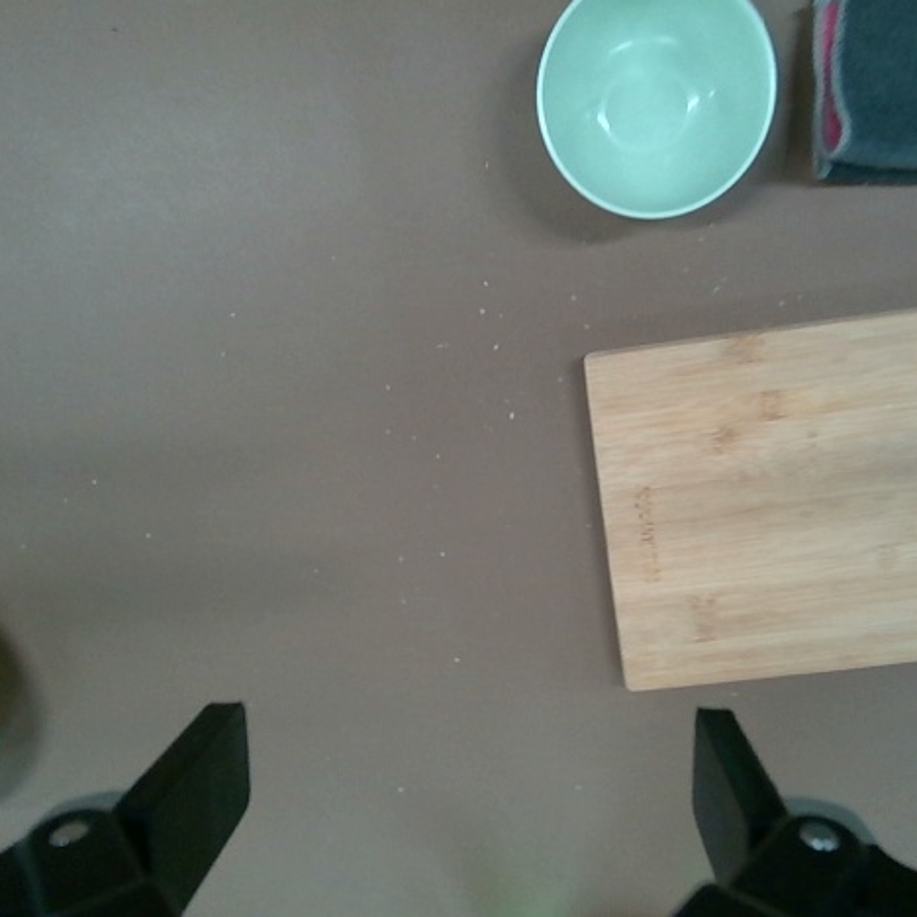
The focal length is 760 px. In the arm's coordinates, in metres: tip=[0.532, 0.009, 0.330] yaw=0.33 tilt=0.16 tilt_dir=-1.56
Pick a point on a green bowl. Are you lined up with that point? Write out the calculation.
Green bowl: pixel (655, 85)
Where the gripper would land: (532, 404)
Offset right in the image: about 0.069 m
Offset up in the image: about 0.183 m
Image right, in the arm's axes = (cos(yaw), sin(yaw)) = (cos(0.33), sin(0.33)) = (0.946, 0.324)
Image up, in the arm's axes = (-sin(yaw), cos(yaw)) = (-0.324, 0.946)
Move = offset right * image right + offset up * image up = 0.069 * (0.946, 0.324) + 0.183 * (-0.324, 0.946) = (0.006, 0.195) m
New position = tip + move = (0.532, 0.009) + (0.006, 0.195) = (0.538, 0.204) m
Distance to move = sqrt(0.006^2 + 0.195^2) = 0.195 m
Lined up (within 0.02 m)? 0.195 >= 0.02, so no
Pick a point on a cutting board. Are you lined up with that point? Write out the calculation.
Cutting board: pixel (782, 467)
Where the gripper would land: (532, 404)
Offset right in the image: about 0.157 m
Offset up in the image: about -0.037 m
Image right, in the arm's axes = (cos(yaw), sin(yaw)) = (cos(0.33), sin(0.33)) = (0.946, 0.324)
Image up, in the arm's axes = (-sin(yaw), cos(yaw)) = (-0.324, 0.946)
Move = offset right * image right + offset up * image up = 0.157 * (0.946, 0.324) + (-0.037) * (-0.324, 0.946) = (0.161, 0.016) m
New position = tip + move = (0.532, 0.009) + (0.161, 0.016) = (0.693, 0.025) m
Distance to move = sqrt(0.161^2 + 0.016^2) = 0.162 m
Lined up (within 0.02 m)? 0.162 >= 0.02, so no
